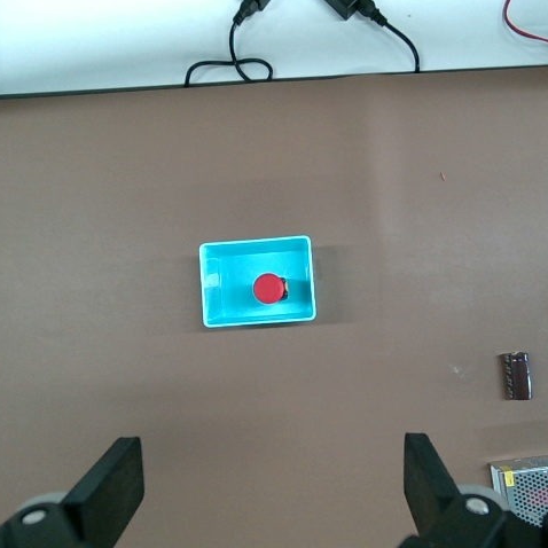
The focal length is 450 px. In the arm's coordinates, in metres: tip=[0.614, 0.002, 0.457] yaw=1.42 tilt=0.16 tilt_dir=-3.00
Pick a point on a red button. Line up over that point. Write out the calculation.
Red button: at (268, 287)
Spot straight below the gripper: (313, 342)
Gap right in the image ≈ -0.052 m
Gap up in the image ≈ 0.076 m
Image right, in the arm's axes = (cos(yaw), sin(yaw)) = (cos(1.42), sin(1.42)) = (0.150, 0.989)
Image up, in the arm's axes = (-sin(yaw), cos(yaw)) = (-0.989, 0.150)
Move = gap right × image right + gap up × image up = -0.052 × (0.150, 0.989) + 0.076 × (-0.989, 0.150) = (-0.083, -0.040) m
Target = tip + move = (0.614, 0.002) + (-0.083, -0.040) = (0.531, -0.038) m
Length of the move = √((-0.083)² + (-0.040)²) = 0.092 m
Already lined up (within 0.02 m)? 0.092 ≥ 0.02, so no
